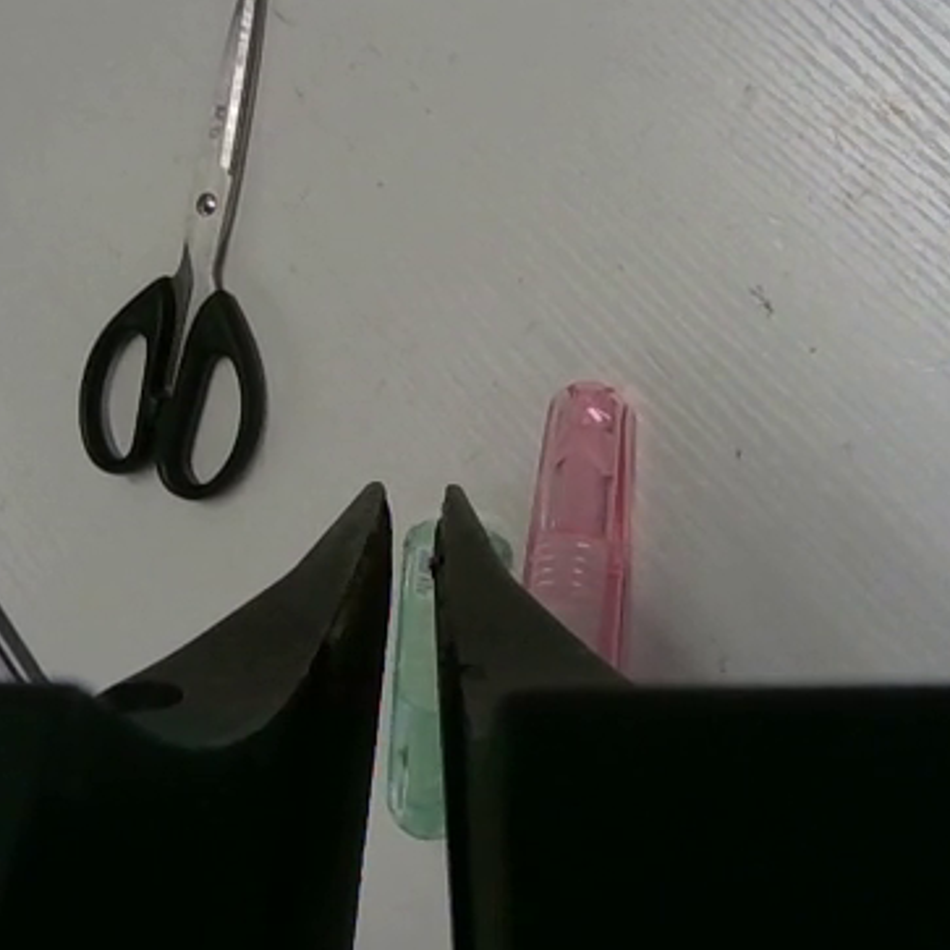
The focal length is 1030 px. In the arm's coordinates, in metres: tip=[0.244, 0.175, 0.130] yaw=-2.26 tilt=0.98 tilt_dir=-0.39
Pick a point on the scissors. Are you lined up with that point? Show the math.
Scissors: pixel (184, 346)
Where the gripper would land if lowered straight down: (612, 474)
Offset right in the image ≈ -0.130 m
Offset up in the image ≈ 0.035 m
Image right, in the arm's axes = (cos(yaw), sin(yaw)) = (cos(-2.26), sin(-2.26)) = (-0.636, -0.772)
Image up, in the arm's axes = (-sin(yaw), cos(yaw)) = (0.772, -0.636)
Move = offset right × image right + offset up × image up = -0.130 × (-0.636, -0.772) + 0.035 × (0.772, -0.636) = (0.110, 0.078) m
Target = tip + move = (0.244, 0.175) + (0.110, 0.078) = (0.354, 0.253) m
Distance to move = √(0.110² + 0.078²) = 0.135 m
Lined up (within 0.02 m)? 0.135 ≥ 0.02, so no
